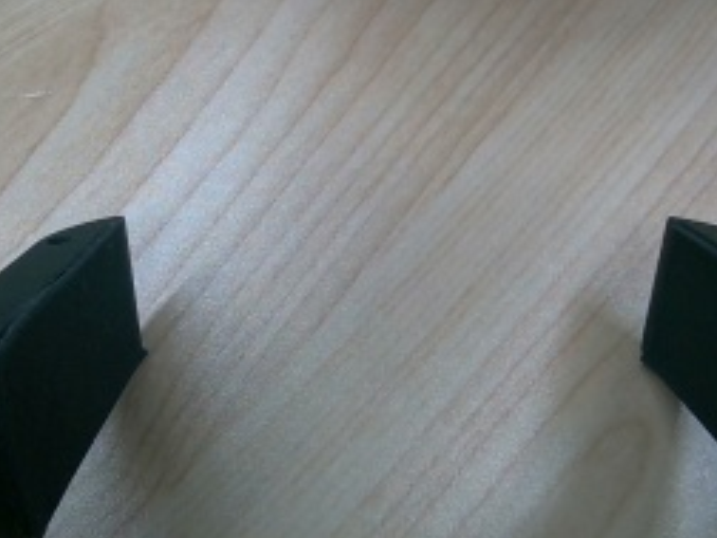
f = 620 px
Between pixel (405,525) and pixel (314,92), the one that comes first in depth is pixel (405,525).
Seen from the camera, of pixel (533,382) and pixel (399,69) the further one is pixel (399,69).
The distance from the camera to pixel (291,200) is 0.119 metres.
